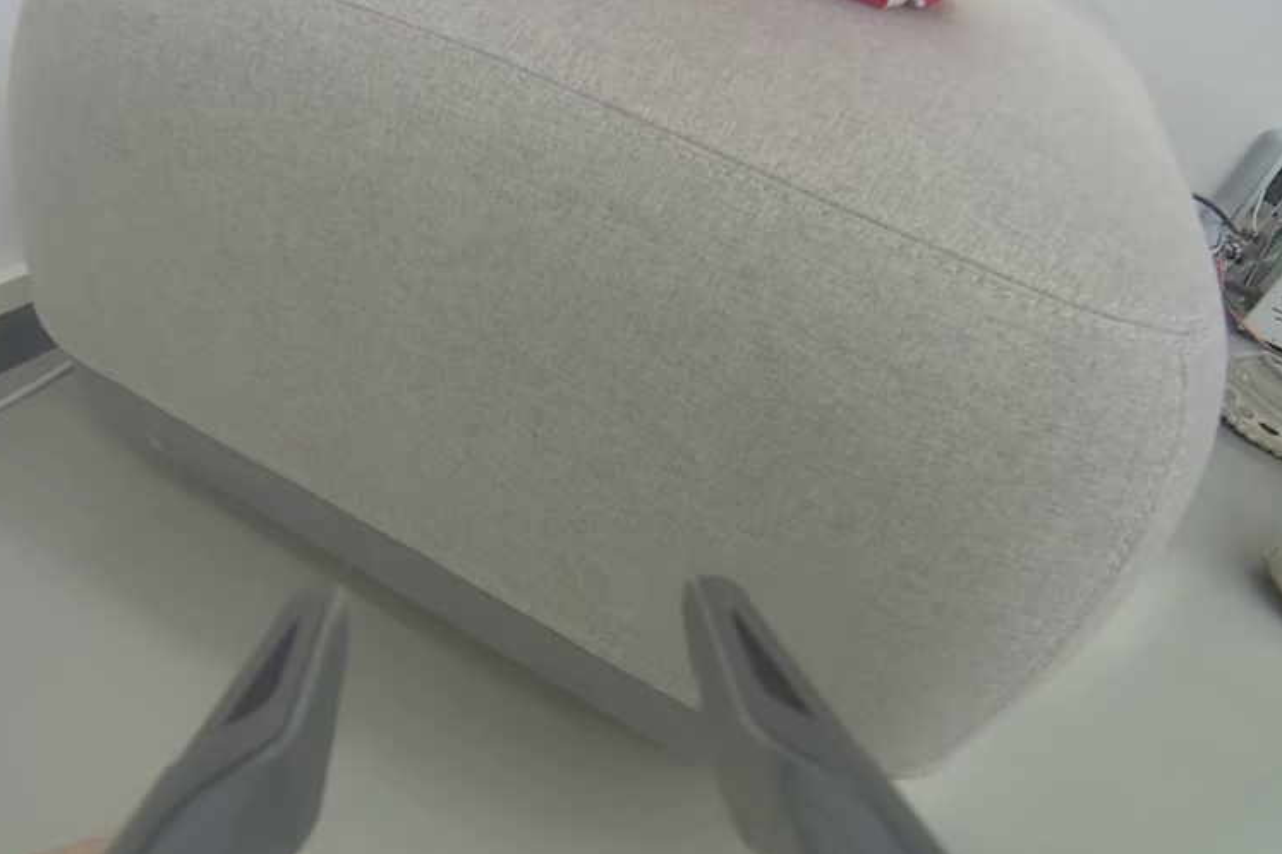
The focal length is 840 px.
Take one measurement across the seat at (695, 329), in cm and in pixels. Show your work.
True span ≈ 53.7 cm
Edges: (16, 198), (1216, 431)
Span in pixels = √((1216 - 16)² + (431 - 198)²) = 1222 px
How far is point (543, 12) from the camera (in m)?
0.311
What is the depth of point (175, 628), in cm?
49.3
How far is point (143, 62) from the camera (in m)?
0.348
